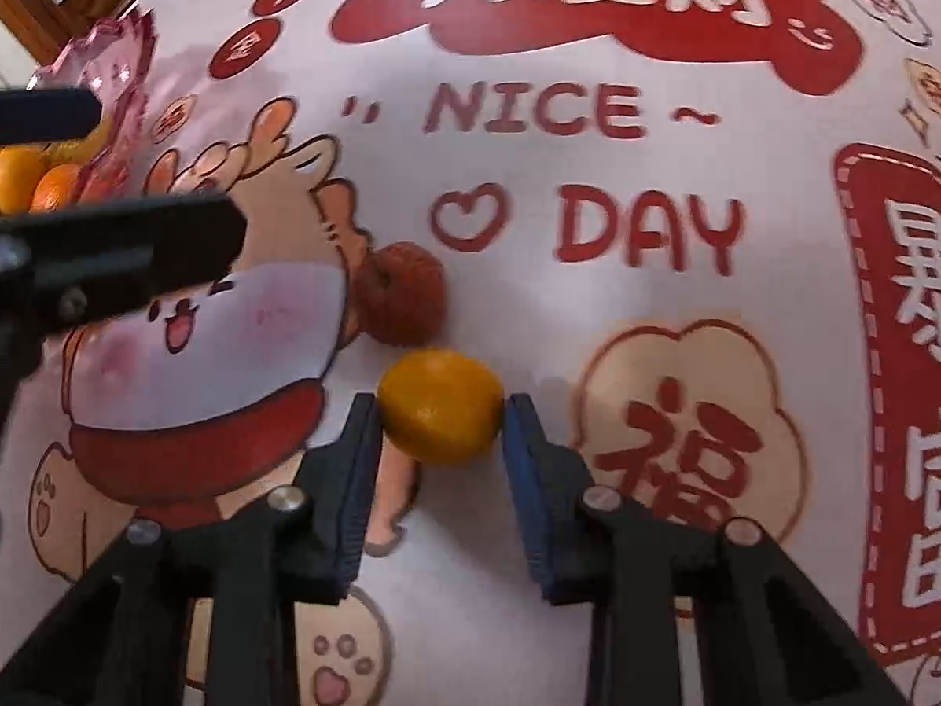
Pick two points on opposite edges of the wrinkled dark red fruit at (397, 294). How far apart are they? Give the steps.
Actual size ≈ 2.7 cm
Opposite edges: (358, 294), (447, 294)
Apparent size = 447 - 358 = 89 px
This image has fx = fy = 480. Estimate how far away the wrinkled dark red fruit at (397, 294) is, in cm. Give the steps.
Depth = focal length · actual size / apparent size = 480 · 2.7 / 89 = 14.6 cm
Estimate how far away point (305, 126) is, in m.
0.219
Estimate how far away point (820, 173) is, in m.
0.147
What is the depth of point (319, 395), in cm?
15.7
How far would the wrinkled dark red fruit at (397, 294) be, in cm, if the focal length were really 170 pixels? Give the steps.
Depth = focal length · actual size / apparent size = 170 · 2.7 / 89 = 5.2 cm
